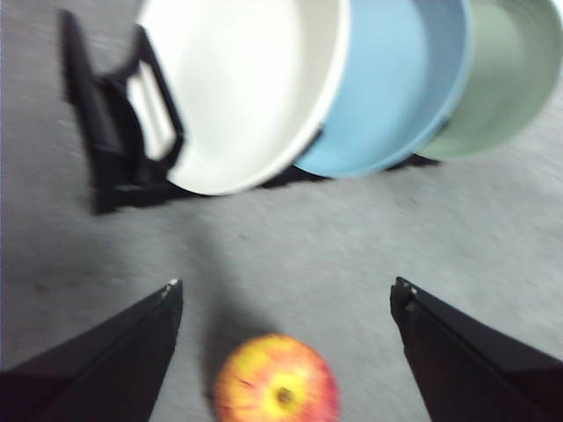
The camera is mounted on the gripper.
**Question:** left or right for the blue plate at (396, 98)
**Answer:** Right.

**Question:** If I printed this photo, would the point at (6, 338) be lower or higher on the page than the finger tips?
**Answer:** The point at (6, 338) is lower in the photo.

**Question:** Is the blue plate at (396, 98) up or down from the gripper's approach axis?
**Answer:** Move the gripper up.

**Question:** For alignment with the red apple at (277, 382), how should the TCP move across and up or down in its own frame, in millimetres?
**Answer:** It's 6 millimetres left and 100 millimetres down.

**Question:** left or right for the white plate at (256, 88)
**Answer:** Left.

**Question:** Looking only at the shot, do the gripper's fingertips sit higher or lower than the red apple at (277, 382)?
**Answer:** In the shot, the gripper's fingertips appear higher than the red apple at (277, 382).

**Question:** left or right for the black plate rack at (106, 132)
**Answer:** Left.

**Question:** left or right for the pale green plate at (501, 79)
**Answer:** Right.

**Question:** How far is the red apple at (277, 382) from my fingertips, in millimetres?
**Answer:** Distance is 120 millimetres.

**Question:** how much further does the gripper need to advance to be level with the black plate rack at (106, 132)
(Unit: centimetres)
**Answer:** About 13.8 centimetres along the axis.

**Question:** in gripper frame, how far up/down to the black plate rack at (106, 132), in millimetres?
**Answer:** It's 30 millimetres up in the gripper's frame.

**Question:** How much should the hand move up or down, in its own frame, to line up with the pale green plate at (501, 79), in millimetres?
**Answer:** Move the gripper 54 millimetres up.

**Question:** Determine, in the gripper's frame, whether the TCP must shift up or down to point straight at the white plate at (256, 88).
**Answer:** Move the gripper up.

